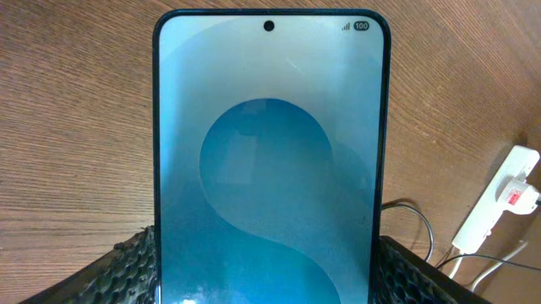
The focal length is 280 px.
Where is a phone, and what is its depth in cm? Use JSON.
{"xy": [271, 75], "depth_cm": 9.2}
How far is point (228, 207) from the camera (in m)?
0.096
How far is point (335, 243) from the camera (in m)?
0.095
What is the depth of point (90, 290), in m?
0.066
